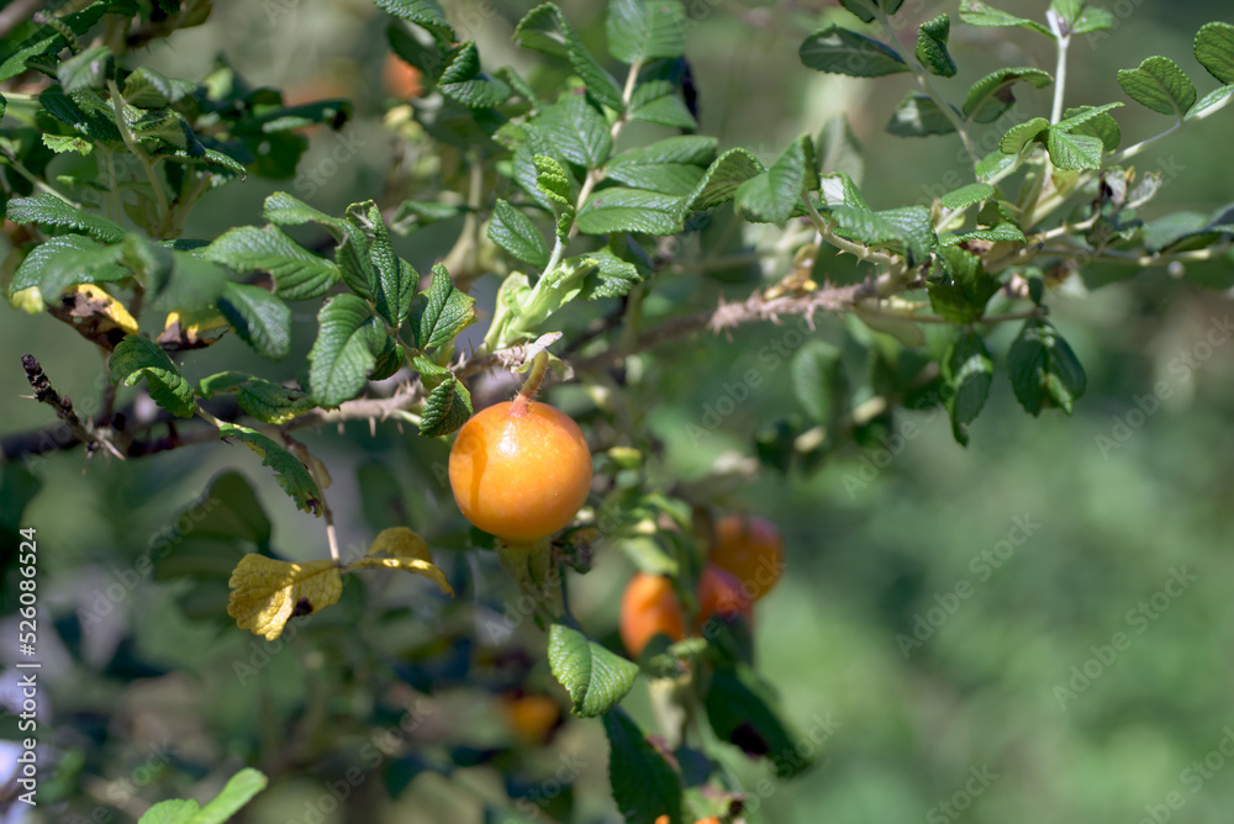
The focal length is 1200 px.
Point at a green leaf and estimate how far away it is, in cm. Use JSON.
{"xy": [274, 260], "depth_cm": 18.5}
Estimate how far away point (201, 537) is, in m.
0.286
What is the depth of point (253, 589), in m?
0.209
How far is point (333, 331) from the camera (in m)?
0.183
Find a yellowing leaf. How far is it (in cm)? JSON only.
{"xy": [279, 592], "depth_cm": 21.2}
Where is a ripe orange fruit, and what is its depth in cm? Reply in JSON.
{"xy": [520, 470], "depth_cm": 20.7}
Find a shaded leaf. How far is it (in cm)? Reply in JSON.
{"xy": [849, 54], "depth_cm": 23.5}
